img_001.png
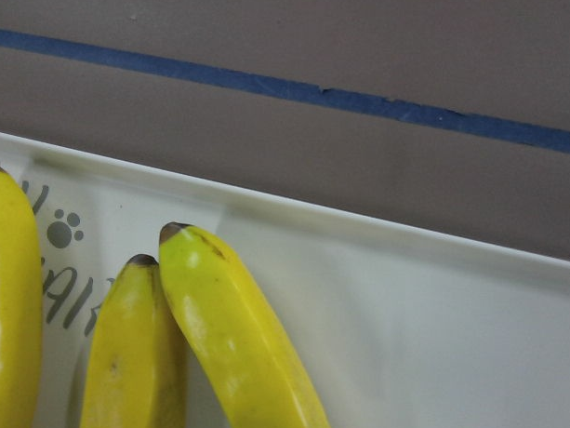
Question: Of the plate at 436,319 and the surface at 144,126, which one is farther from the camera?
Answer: That would be the surface at 144,126.

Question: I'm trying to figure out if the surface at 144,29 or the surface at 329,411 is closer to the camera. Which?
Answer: the surface at 329,411

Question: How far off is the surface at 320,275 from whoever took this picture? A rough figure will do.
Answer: The depth is 19 cm.

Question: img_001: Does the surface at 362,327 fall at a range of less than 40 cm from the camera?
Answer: yes

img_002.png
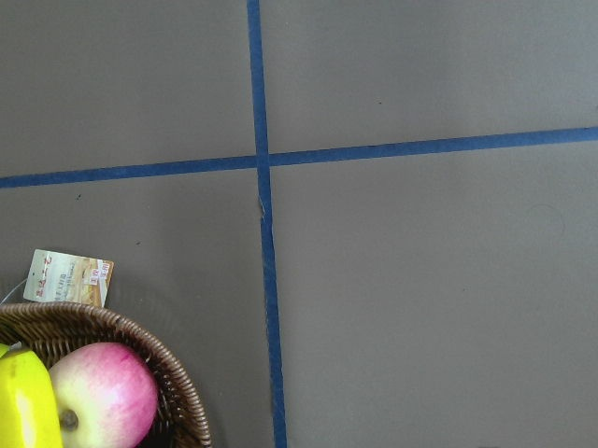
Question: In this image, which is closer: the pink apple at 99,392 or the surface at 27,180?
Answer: The pink apple at 99,392, by the look of it.

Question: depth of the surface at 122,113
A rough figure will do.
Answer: That's 36 cm.

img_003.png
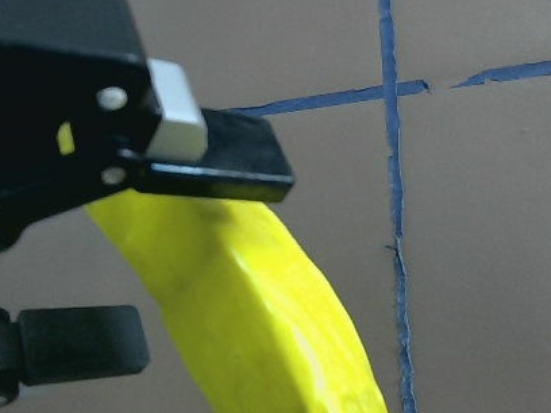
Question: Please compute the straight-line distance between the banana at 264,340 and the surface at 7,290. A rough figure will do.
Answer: It's about 41 cm.

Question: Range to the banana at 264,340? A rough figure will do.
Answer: Maybe 13 cm.

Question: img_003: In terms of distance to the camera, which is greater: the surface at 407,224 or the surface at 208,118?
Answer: That's the surface at 407,224.

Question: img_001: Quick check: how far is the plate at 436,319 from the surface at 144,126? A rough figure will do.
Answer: About 17 cm apart.

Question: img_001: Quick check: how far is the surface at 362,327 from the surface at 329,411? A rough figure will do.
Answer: Approximately 4 cm.

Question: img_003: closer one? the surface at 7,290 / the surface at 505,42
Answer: The surface at 505,42 is the nearer one.

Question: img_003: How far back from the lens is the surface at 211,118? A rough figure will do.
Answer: 14 cm, roughly.

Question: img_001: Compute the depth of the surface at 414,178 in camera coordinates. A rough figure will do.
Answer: Depth: 20 cm.

